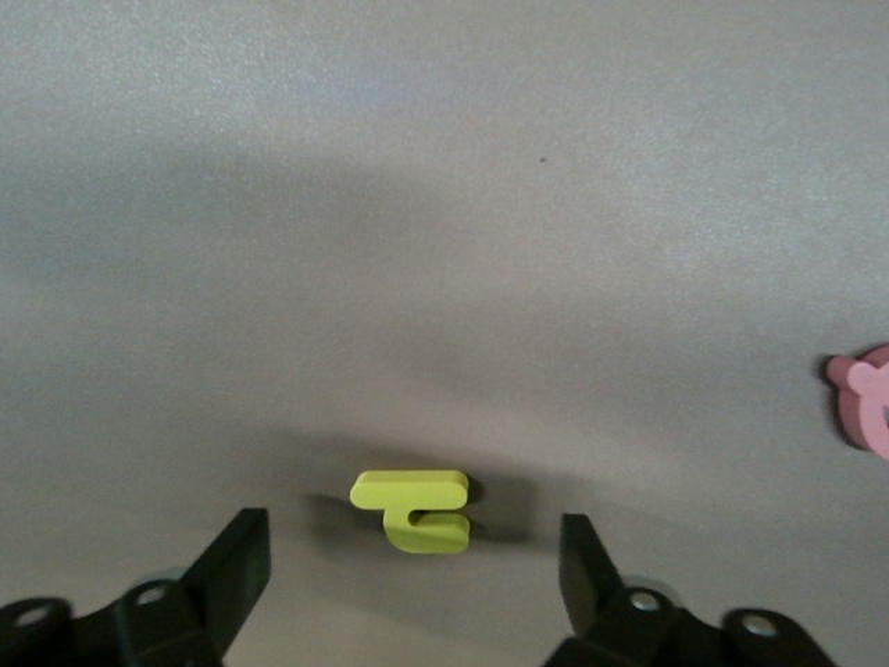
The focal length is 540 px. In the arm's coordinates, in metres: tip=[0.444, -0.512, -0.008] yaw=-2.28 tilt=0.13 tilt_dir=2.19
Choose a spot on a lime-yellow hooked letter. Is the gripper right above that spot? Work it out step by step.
Lime-yellow hooked letter: pixel (413, 510)
Where the gripper would land: (415, 543)
Offset right in the picture ~ 0.000 m
Offset up in the picture ~ 0.013 m
Picture right, in the arm's axes = (cos(yaw), sin(yaw)) = (cos(-2.28), sin(-2.28)) = (-0.651, -0.759)
Picture up, in the arm's axes = (-sin(yaw), cos(yaw)) = (0.759, -0.651)
Move = offset right * picture right + offset up * picture up = 0.000 * (-0.651, -0.759) + 0.013 * (0.759, -0.651) = (0.010, -0.008) m
New position = tip + move = (0.444, -0.512) + (0.010, -0.008) = (0.454, -0.520) m
Distance to move = sqrt(0.010**2 + (-0.008)**2) = 0.013 m
Lined up (within 0.02 m)? 0.013 < 0.02, so yes
